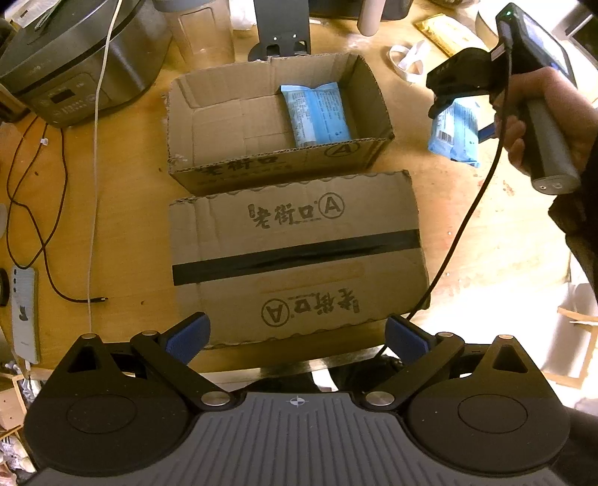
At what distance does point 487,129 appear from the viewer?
0.258 meters

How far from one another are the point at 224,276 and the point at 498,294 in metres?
0.373

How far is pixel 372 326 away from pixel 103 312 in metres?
0.341

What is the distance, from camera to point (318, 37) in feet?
1.150

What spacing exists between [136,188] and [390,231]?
12.05 inches

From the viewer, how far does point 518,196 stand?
0.345m

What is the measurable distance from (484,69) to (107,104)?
433 millimetres

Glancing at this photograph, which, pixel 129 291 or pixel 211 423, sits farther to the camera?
pixel 129 291

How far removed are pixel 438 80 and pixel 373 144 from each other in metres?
0.103

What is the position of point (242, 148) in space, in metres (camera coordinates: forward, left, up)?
(0.317, 0.066, 0.126)

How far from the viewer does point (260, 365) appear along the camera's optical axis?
0.981 ft

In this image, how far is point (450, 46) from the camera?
344mm

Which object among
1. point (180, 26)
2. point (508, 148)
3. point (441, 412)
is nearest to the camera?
point (441, 412)

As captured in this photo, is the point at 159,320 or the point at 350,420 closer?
the point at 350,420

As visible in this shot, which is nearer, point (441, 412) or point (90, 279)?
point (441, 412)

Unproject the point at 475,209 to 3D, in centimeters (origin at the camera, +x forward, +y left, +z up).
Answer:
(33.5, -25.8, 6.0)

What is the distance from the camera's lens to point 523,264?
0.334 metres

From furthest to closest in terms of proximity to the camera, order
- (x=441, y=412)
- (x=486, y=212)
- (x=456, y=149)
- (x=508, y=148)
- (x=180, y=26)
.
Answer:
1. (x=486, y=212)
2. (x=456, y=149)
3. (x=180, y=26)
4. (x=508, y=148)
5. (x=441, y=412)

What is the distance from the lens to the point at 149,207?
1.012ft

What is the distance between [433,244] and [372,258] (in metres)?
0.146

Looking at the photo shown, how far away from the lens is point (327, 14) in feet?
1.119

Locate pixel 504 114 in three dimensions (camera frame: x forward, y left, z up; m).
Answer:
(0.149, -0.161, 0.106)

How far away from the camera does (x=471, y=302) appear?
322 mm
